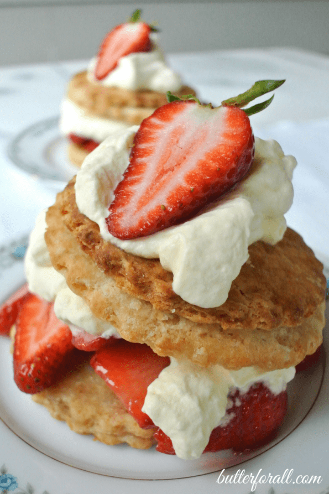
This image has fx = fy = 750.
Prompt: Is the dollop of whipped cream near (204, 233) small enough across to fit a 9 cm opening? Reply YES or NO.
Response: YES

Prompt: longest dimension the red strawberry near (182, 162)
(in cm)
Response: I'd guess 5.7 cm.

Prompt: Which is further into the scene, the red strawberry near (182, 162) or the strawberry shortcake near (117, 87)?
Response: The strawberry shortcake is further away.

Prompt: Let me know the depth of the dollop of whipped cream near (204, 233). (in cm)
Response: I'd estimate 17.7 cm.

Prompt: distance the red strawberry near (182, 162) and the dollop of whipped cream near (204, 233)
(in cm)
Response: Approximately 2.1 cm.

